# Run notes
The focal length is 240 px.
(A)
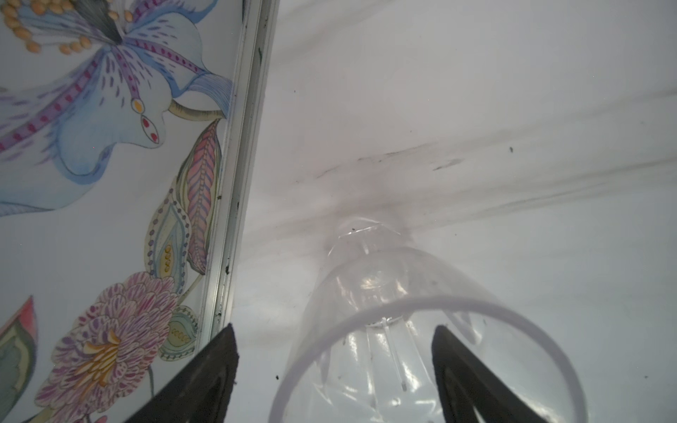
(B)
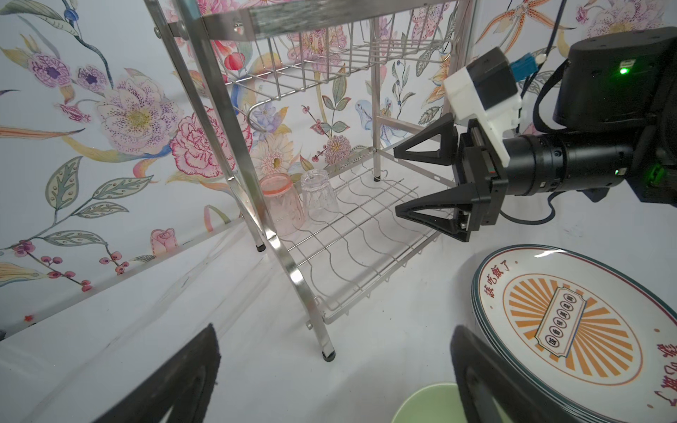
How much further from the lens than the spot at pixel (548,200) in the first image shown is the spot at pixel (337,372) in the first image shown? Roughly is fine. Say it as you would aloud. One inch.
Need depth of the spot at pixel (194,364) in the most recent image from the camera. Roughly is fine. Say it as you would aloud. Three inches.
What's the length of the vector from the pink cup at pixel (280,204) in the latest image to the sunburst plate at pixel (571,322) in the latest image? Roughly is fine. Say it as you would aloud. Sixteen inches.
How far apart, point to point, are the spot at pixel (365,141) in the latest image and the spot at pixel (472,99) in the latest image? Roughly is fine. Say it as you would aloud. Twenty-one inches.
